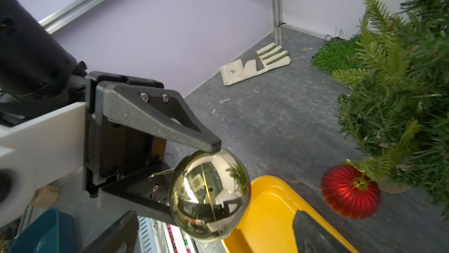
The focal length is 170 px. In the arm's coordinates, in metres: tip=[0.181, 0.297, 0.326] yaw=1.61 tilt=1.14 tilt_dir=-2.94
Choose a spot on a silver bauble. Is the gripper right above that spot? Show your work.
Silver bauble: at (210, 189)
Where the gripper would land: (267, 252)
Gap right in the picture ≈ 0.002 m
Gap up in the picture ≈ 0.012 m
Picture right, in the arm's axes = (cos(yaw), sin(yaw)) = (cos(1.61), sin(1.61)) = (-0.039, 0.999)
Picture up, in the arm's axes = (-sin(yaw), cos(yaw)) = (-0.999, -0.039)
Move = gap right × picture right + gap up × picture up = 0.002 × (-0.039, 0.999) + 0.012 × (-0.999, -0.039) = (-0.012, 0.002) m
New position = tip + move = (0.181, 0.297) + (-0.012, 0.002) = (0.169, 0.299) m
Length of the move = √((-0.012)² + 0.002²) = 0.012 m
Lined up (within 0.02 m)? 0.012 < 0.02, so yes
